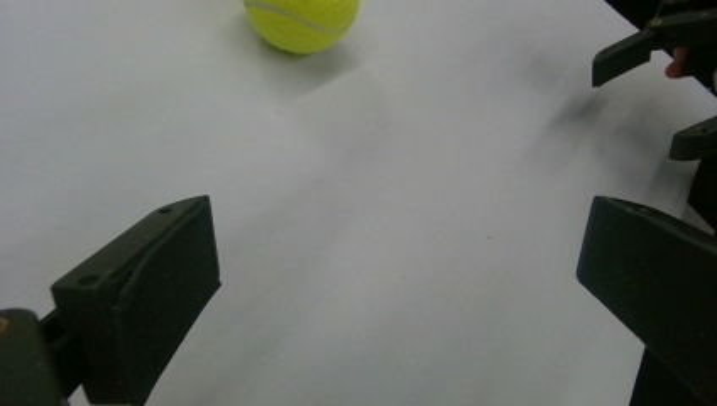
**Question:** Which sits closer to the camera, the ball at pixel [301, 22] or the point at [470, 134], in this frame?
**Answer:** The ball at pixel [301, 22].

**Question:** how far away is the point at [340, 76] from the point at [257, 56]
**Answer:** ~0.051 m.

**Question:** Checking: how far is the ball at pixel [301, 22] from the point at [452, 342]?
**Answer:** ~0.177 m.

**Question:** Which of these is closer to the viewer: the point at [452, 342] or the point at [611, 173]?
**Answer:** The point at [452, 342].

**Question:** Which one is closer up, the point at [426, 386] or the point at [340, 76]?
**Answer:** The point at [426, 386].

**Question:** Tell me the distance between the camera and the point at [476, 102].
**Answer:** ~0.261 m.

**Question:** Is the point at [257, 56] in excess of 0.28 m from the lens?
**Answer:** No.

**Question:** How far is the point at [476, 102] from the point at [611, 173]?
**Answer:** ~0.121 m.

